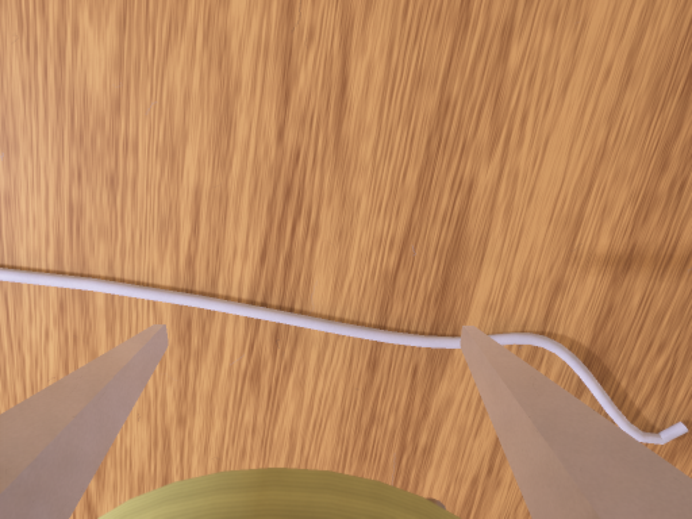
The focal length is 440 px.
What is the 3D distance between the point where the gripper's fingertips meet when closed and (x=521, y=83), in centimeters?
12.8

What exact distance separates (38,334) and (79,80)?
11.3 cm

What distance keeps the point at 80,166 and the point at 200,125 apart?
5.2 cm

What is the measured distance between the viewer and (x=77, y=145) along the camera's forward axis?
0.580 ft

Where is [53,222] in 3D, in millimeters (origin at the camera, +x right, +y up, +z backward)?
(-122, 16, -186)

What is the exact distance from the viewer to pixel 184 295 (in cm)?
19.3

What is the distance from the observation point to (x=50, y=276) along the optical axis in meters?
0.188

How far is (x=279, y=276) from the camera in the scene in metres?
0.196

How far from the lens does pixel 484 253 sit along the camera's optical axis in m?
0.196

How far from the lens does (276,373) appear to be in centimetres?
21.1

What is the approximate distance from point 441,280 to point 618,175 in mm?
86

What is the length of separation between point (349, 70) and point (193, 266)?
0.341 ft

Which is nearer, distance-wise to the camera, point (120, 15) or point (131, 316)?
point (120, 15)

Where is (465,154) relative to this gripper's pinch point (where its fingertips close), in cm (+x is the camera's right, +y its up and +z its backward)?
(5.8, 6.6, -5.0)

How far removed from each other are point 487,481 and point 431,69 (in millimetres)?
204

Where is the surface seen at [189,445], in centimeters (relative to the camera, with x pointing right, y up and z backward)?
(-7.8, -9.2, -22.1)

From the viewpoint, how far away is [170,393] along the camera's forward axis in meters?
0.212

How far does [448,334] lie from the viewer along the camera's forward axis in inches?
8.16

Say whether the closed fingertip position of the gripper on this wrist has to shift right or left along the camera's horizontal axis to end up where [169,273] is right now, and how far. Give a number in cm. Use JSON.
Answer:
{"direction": "left", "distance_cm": 6.8}

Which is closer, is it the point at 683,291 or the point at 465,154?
the point at 465,154

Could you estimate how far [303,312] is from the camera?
0.202m

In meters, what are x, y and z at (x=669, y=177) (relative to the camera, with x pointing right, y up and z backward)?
(0.137, 0.035, -0.189)
